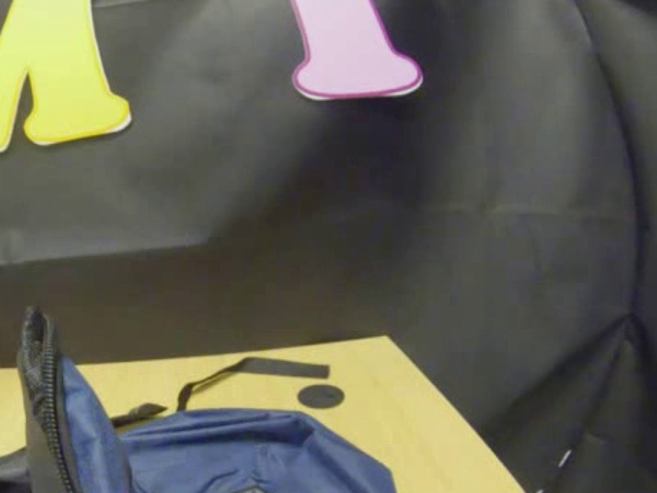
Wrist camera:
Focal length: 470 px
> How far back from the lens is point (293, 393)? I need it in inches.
About 21.2 in
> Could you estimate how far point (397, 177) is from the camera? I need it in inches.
About 23.9 in
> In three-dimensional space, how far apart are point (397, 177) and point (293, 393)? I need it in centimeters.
About 32.8 cm
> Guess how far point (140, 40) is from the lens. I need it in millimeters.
About 540 mm
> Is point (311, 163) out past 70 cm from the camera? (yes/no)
No
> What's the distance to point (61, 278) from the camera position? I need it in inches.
About 21.6 in
